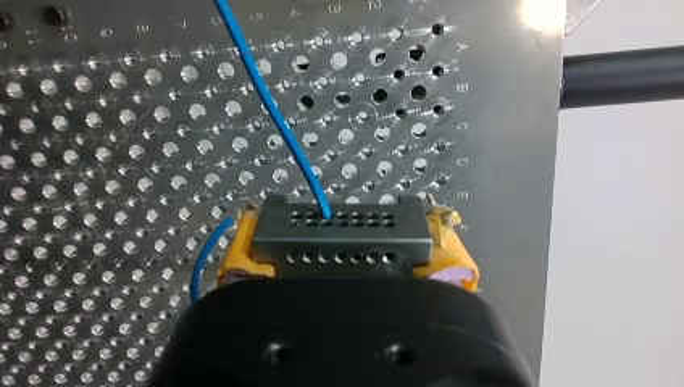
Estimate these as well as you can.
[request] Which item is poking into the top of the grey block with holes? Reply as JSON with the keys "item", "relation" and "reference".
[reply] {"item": "blue cable", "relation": "in", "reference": "grey block with holes"}
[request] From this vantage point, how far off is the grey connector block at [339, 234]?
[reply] 11.8cm
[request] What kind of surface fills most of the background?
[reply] A metal plate full of holes
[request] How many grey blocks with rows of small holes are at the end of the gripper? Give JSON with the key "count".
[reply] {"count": 1}
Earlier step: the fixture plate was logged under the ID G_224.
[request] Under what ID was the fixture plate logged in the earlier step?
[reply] The fixture plate was logged under the ID G_224.
